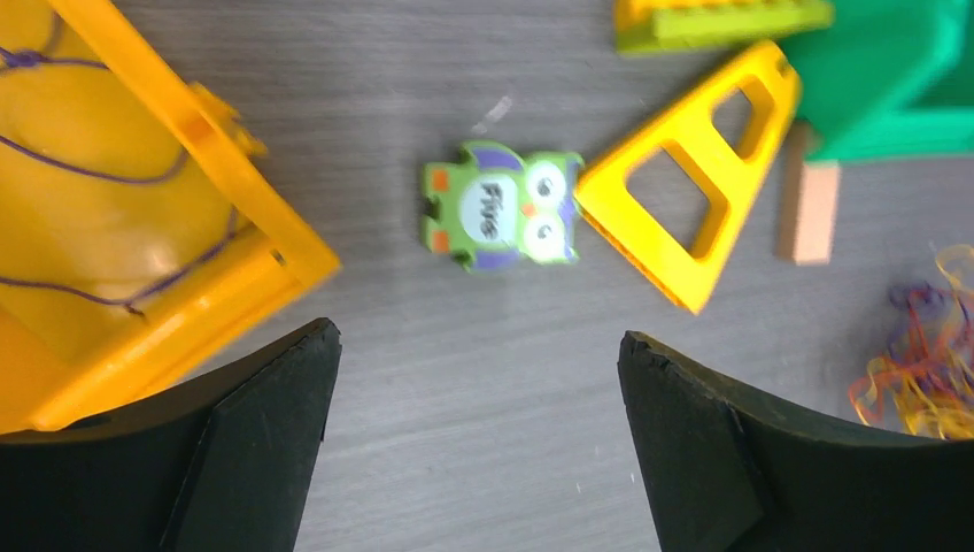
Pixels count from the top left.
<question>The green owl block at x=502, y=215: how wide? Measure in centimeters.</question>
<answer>Around 6.4cm, I'd say.</answer>
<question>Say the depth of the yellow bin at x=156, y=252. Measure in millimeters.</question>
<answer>Maybe 192mm.</answer>
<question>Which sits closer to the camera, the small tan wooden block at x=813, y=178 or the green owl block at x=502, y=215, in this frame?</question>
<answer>The green owl block is closest.</answer>
